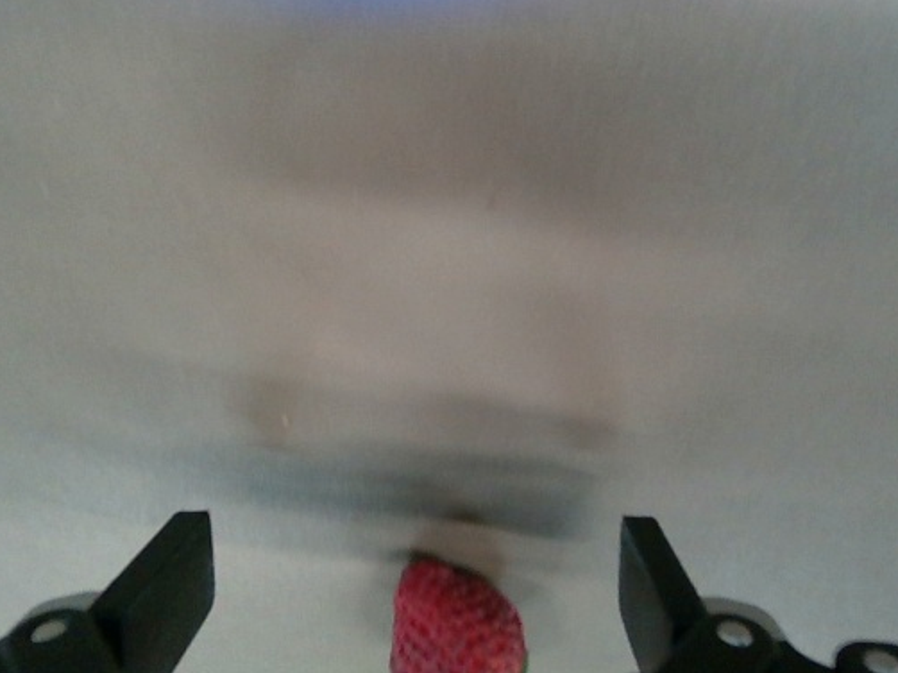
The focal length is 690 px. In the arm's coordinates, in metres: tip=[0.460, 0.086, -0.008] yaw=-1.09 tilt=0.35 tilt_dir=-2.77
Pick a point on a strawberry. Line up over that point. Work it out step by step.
Strawberry: at (458, 634)
Going straight down, the gripper lands at: (424, 530)
Offset right in the picture ≈ 0.009 m
Offset up in the picture ≈ -0.008 m
Picture right, in the arm's axes = (cos(yaw), sin(yaw)) = (cos(-1.09), sin(-1.09)) = (0.462, -0.887)
Picture up, in the arm's axes = (-sin(yaw), cos(yaw)) = (0.887, 0.462)
Move = offset right × picture right + offset up × picture up = 0.009 × (0.462, -0.887) + (-0.008) × (0.887, 0.462) = (-0.003, -0.012) m
Goal = tip + move = (0.460, 0.086) + (-0.003, -0.012) = (0.457, 0.074) m
Distance to move = √((-0.003)² + (-0.012)²) = 0.012 m
Lined up before the move (within 0.02 m)? 0.012 < 0.02, so yes
